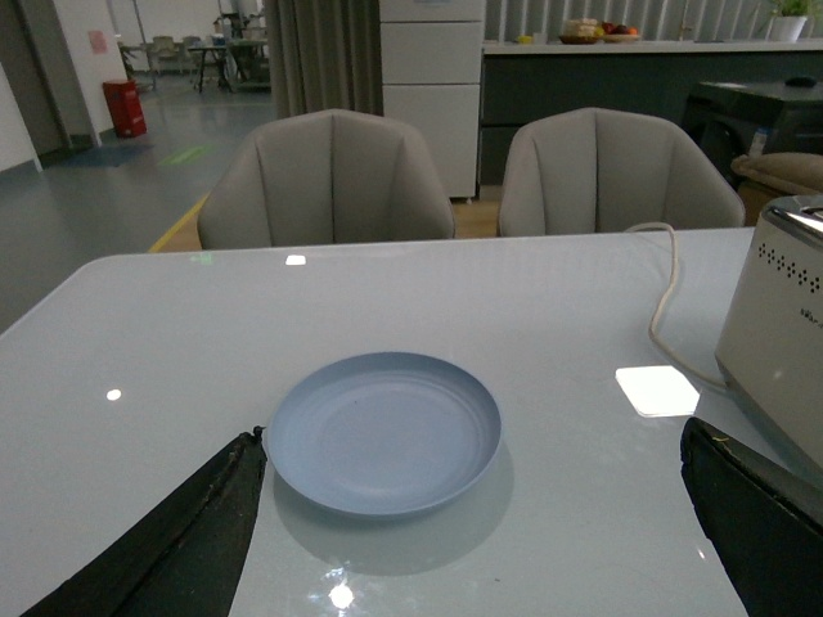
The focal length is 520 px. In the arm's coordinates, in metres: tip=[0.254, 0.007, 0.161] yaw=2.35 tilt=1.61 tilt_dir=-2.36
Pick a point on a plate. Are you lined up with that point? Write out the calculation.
Plate: pixel (383, 433)
Spot straight below the gripper: below the picture
Error right in the picture ≈ -0.024 m
Error up in the picture ≈ 0.275 m
Picture right, in the arm's axes = (cos(yaw), sin(yaw)) = (cos(2.35), sin(2.35)) = (-0.703, 0.711)
Picture up, in the arm's axes = (-sin(yaw), cos(yaw)) = (-0.711, -0.703)
Move = error right * picture right + error up * picture up = -0.024 * (-0.703, 0.711) + 0.275 * (-0.711, -0.703) = (-0.179, -0.210) m
Goal = tip + move = (0.254, 0.007) + (-0.179, -0.210) = (0.075, -0.203) m
Length of the move = sqrt((-0.179)^2 + (-0.210)^2) = 0.276 m
Lined up (within 0.02 m)? 0.276 >= 0.02, so no
